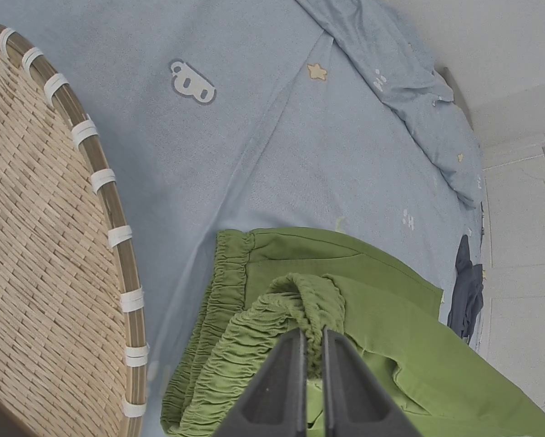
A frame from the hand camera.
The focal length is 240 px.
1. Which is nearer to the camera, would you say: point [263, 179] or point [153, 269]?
point [153, 269]
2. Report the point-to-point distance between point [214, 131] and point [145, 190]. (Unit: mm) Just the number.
82
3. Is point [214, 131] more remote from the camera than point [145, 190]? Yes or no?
yes
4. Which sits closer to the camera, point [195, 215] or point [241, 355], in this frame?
point [241, 355]
